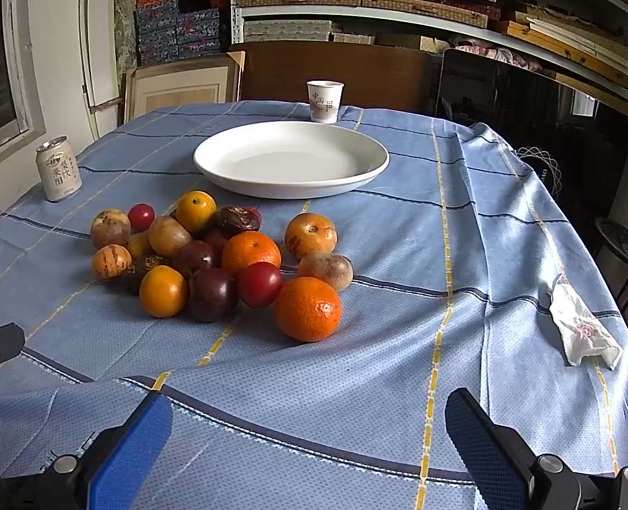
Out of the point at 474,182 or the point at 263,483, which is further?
the point at 474,182

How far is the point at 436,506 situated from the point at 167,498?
0.459 ft

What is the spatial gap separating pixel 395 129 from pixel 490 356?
0.559m

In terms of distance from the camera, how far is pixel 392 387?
20.2cm

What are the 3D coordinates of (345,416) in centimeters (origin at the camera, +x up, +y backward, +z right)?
(-9.4, -18.3, 1.9)

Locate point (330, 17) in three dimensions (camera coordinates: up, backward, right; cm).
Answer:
(109.4, -128.8, 7.6)

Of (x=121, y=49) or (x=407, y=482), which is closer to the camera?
(x=407, y=482)

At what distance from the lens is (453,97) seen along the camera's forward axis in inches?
47.12

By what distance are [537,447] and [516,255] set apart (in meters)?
0.225

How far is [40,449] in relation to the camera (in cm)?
12.6

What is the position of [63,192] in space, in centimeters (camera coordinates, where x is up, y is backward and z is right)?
(10.9, -41.5, -37.9)

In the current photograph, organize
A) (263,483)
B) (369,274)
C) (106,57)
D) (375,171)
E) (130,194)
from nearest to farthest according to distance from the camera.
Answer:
(263,483), (369,274), (375,171), (130,194), (106,57)

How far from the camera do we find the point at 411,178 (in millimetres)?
468

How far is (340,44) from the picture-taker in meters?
1.266

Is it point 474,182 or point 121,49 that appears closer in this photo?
point 474,182

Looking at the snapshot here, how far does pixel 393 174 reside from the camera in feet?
1.555

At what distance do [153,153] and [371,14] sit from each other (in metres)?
1.184

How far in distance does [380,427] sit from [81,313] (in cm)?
24.7

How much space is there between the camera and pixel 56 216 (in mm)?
380

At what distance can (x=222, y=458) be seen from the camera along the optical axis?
0.148 metres

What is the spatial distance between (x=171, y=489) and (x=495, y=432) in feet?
0.488

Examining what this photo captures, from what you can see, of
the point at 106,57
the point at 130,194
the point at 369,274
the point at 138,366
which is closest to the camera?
the point at 138,366

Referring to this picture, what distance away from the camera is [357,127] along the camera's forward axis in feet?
2.151
